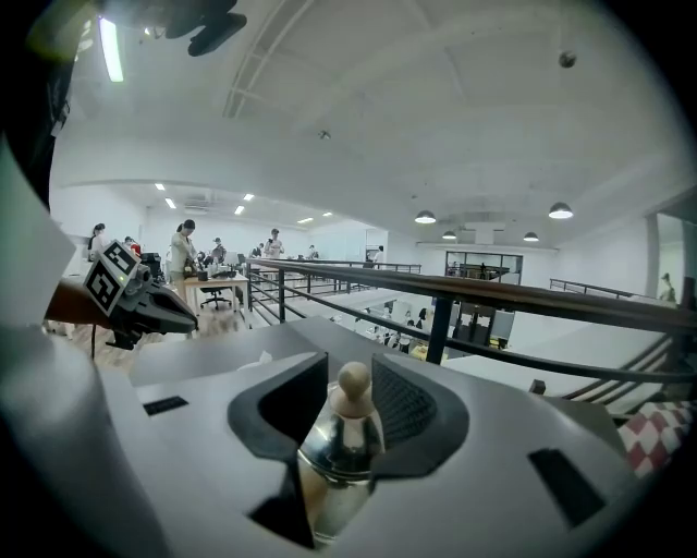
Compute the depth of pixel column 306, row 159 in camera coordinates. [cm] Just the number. 283.1
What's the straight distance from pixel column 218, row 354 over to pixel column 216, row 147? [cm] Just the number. 335.9
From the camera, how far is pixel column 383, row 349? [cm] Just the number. 57.1
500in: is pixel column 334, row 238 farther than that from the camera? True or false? False
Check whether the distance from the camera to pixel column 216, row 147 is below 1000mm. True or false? False
